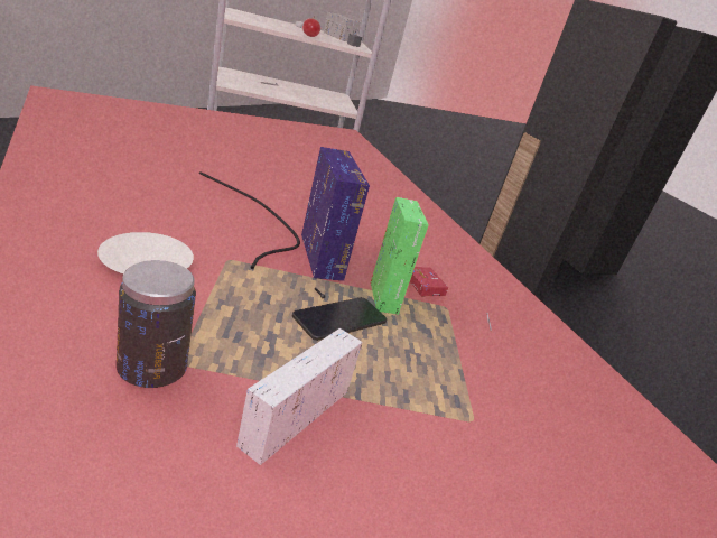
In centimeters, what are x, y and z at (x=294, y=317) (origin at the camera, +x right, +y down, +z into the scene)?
(-10.4, 7.9, 88.4)

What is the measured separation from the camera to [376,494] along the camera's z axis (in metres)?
0.630

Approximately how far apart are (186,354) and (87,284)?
0.254m

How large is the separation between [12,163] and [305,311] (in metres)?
0.716

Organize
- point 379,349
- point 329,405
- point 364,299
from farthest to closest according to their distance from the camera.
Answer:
point 364,299
point 379,349
point 329,405

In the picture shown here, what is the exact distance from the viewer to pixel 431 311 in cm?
101.6

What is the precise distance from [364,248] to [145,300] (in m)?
0.616

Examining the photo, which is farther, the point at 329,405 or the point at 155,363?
the point at 329,405

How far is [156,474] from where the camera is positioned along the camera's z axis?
0.583 metres

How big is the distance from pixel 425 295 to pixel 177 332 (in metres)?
0.529

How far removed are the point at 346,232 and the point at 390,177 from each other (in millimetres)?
689

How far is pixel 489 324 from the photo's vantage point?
102.0 cm

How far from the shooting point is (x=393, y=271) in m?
0.929

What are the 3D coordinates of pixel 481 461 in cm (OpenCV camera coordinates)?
(16.0, 25.1, 71.6)

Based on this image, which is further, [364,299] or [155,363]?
[364,299]

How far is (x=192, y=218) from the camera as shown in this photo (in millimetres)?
1103

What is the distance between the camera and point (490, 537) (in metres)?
0.617

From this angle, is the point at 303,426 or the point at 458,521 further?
the point at 303,426

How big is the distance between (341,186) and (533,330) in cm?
46.1

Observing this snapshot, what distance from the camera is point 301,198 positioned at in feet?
4.343

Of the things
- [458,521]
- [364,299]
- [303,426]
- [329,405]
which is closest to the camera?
[458,521]

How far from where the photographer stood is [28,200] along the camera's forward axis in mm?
1008

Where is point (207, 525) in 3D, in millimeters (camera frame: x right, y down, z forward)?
(-151, 256, 548)
